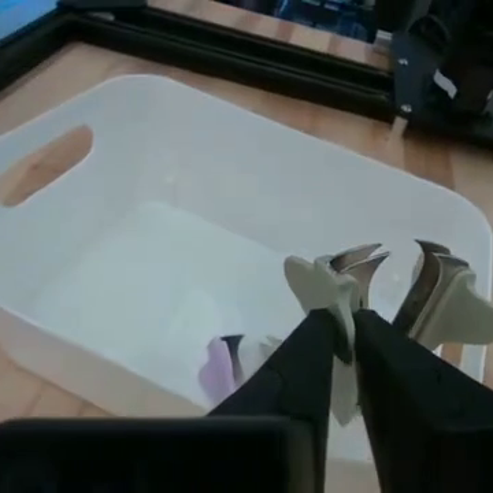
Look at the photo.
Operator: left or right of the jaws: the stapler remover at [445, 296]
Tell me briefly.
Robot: Right, no doubt.
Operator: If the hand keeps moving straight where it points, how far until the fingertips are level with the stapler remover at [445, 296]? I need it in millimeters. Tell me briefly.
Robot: About 15 mm.
